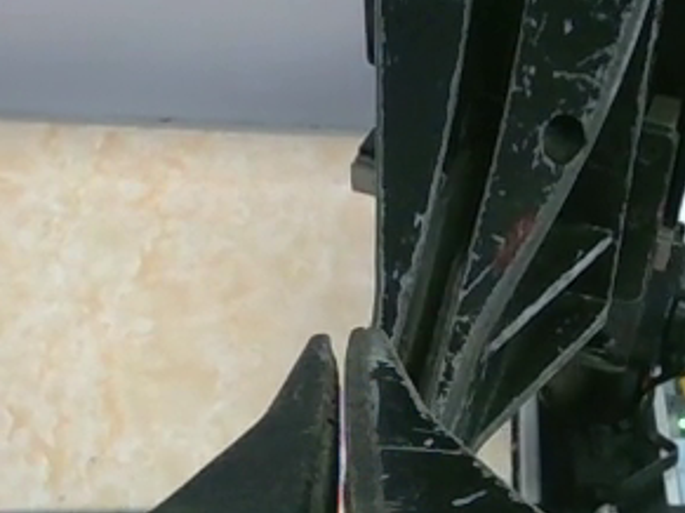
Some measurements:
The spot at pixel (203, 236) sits 737 mm from the camera.
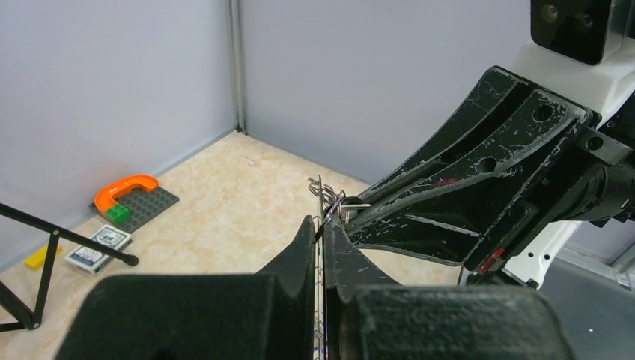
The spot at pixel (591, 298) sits 620 mm from the camera.
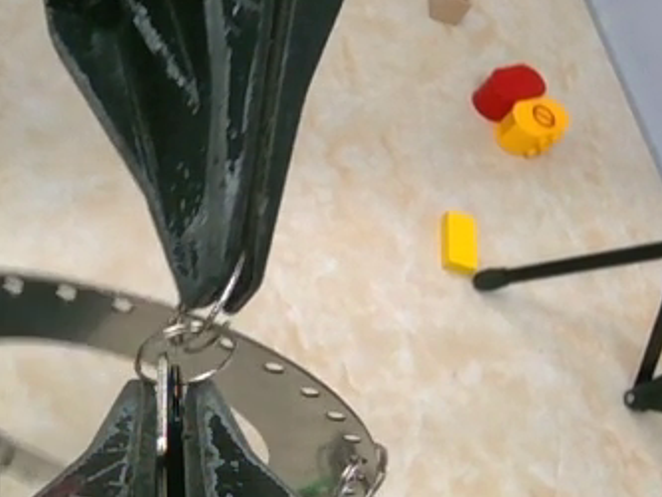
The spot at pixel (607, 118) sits 909 mm from the camera.
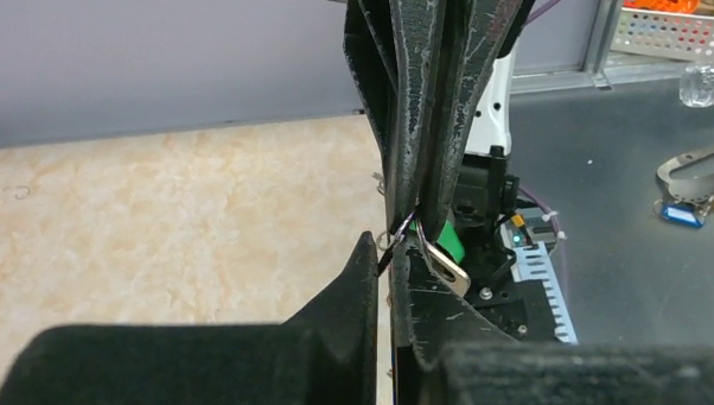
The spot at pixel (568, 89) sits 762 mm from the camera.
